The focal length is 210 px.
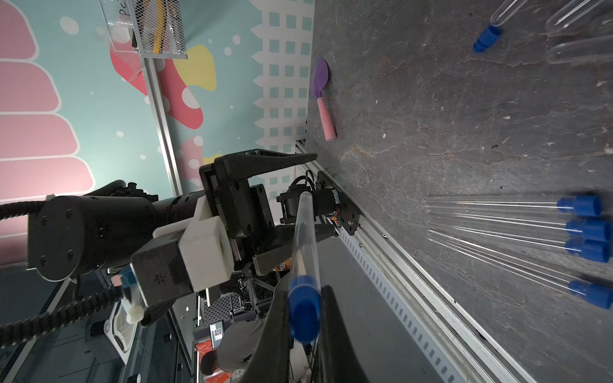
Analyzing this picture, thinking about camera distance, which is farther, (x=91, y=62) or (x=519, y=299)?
(x=91, y=62)

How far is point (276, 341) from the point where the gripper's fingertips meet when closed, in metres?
0.028

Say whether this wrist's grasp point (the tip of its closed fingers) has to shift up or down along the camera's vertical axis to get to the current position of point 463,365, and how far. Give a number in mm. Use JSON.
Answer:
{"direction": "down", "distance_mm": 179}

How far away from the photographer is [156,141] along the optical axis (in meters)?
0.629

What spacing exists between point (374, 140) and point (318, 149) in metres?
0.244

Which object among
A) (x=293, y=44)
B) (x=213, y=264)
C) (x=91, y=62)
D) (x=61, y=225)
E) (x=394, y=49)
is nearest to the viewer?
(x=213, y=264)

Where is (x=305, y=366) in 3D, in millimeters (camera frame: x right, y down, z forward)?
(1, 52, 66)

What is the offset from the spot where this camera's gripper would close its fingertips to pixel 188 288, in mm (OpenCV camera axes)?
(-63, 2, 24)

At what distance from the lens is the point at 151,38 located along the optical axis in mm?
421

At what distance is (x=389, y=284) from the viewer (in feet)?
1.360

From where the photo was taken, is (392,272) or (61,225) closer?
(61,225)

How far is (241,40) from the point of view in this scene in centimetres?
59.9

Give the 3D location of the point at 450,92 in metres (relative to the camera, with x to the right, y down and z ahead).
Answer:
(0.185, -0.108, 0.268)

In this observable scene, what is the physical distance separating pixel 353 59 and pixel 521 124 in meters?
0.308

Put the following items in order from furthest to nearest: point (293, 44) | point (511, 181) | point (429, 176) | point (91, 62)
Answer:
point (293, 44)
point (91, 62)
point (429, 176)
point (511, 181)

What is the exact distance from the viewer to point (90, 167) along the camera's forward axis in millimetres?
598

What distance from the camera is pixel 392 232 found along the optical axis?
0.390m

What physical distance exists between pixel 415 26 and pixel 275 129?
1.686 ft

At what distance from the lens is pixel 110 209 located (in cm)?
15.9

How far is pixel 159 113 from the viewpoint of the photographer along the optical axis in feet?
1.912

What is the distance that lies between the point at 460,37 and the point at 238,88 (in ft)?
1.836

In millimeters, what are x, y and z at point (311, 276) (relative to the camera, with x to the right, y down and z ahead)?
(4, 38, 96)

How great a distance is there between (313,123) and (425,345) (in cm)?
54.0

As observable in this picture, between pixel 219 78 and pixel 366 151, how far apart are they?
0.469 metres

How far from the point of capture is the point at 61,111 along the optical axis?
52.6 cm

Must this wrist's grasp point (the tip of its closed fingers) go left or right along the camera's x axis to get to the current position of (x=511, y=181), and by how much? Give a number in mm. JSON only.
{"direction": "right", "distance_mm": 216}

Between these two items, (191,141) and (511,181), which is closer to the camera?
(511,181)
